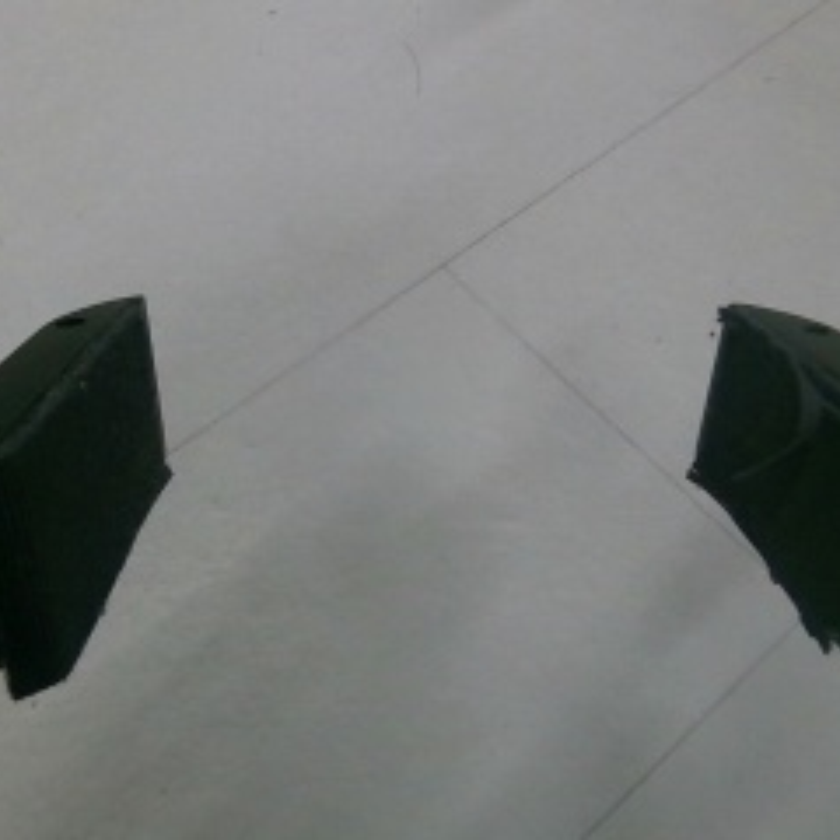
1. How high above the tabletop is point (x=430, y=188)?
Its height is 0.000m.
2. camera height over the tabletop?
It's 0.125m up.
